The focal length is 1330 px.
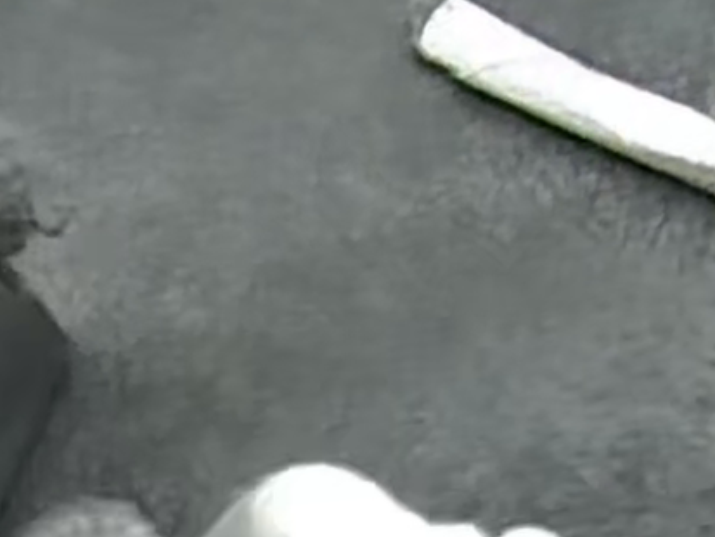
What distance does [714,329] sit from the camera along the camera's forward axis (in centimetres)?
31.2

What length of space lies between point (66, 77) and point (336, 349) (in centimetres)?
9.7

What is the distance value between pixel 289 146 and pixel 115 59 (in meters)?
0.050

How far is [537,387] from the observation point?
308mm

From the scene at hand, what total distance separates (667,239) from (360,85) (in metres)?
0.083

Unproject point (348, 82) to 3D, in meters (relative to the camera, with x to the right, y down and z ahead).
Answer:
(-0.002, -0.045, 0.332)

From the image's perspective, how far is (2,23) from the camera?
34.1 centimetres

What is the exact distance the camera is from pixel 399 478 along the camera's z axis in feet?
0.987

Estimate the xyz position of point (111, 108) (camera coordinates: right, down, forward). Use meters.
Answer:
(-0.060, -0.039, 0.331)

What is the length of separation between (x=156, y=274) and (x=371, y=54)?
0.250 ft

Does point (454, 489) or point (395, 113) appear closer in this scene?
point (454, 489)

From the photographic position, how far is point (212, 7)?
33.9 centimetres

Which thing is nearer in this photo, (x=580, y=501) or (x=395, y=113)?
(x=580, y=501)

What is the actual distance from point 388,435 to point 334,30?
103mm

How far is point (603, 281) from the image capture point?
0.317 meters

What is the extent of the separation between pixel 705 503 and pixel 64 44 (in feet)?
0.624

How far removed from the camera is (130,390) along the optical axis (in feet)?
1.005

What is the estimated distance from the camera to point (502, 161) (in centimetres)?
32.5

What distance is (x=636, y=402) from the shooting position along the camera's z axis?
30.7cm

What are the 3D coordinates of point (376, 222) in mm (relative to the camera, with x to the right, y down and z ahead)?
(4, -11, 319)
